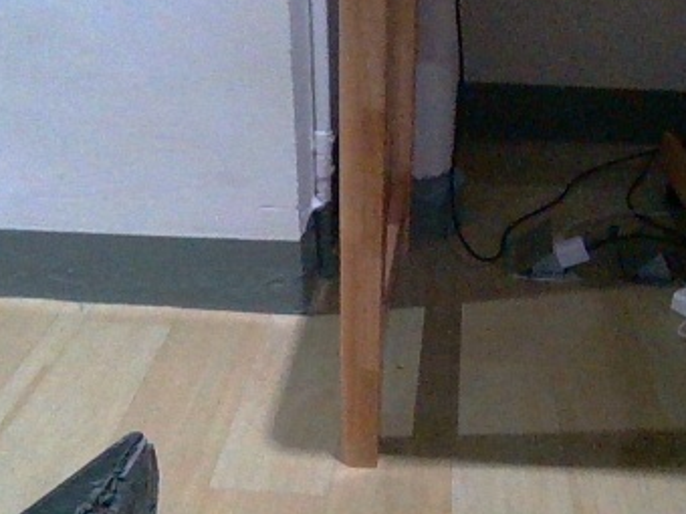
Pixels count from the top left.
Prompt: In this picture, how far from the camera is the spot at pixel (285, 19)? Give it in cm. Answer in JSON.
Response: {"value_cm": 96.5}

Prompt: In this picture, how far from the camera is the spot at pixel (39, 456)? Give it in cm. Answer in JSON.
Response: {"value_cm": 85.2}

Prompt: In this picture, how far from the camera is the spot at pixel (678, 464)? Give it in cm. Answer in JSON.
Response: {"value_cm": 81.3}

Prompt: In this picture, how far from the camera is the spot at pixel (362, 222)? Give it in cm. Answer in JSON.
Response: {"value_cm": 69.1}

Prompt: In this picture, how far from the camera is the spot at pixel (47, 37)? Give it in cm. Answer in JSON.
Response: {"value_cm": 100.6}

Prompt: In this picture, how far from the camera is the spot at pixel (3, 303)? Give it in cm. Answer in JSON.
Response: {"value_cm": 115.1}

